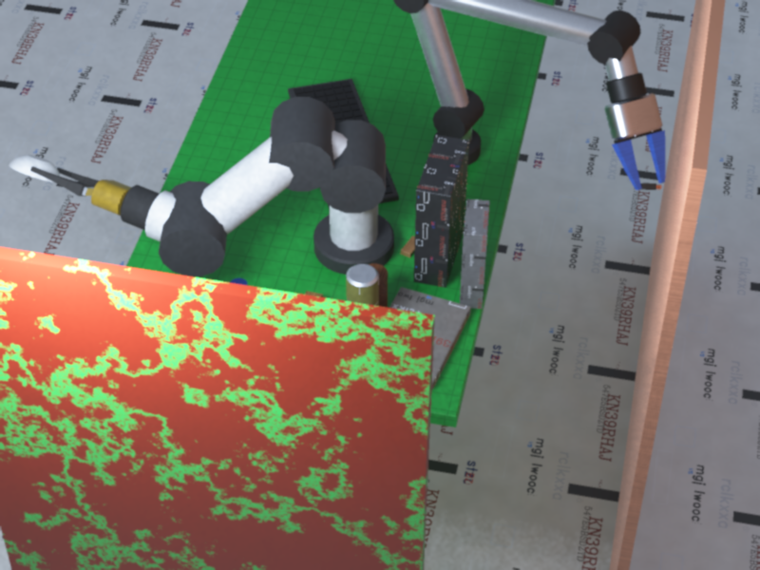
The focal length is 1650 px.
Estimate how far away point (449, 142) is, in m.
2.812
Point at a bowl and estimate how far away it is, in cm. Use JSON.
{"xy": [34, 161], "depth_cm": 278.1}
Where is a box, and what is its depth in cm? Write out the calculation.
Pixel: (474, 253)
Opposite edges: (470, 306), (478, 200)
Span in the image = √((478 − 470)² + (306 − 200)²) = 106 px
Real span ≈ 18.9 cm
Distance = focal length × real span ÷ span in the image = 1650 × 18.9 ÷ 106 = 294.2 cm
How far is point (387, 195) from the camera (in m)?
3.017
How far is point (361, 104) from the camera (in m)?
3.201
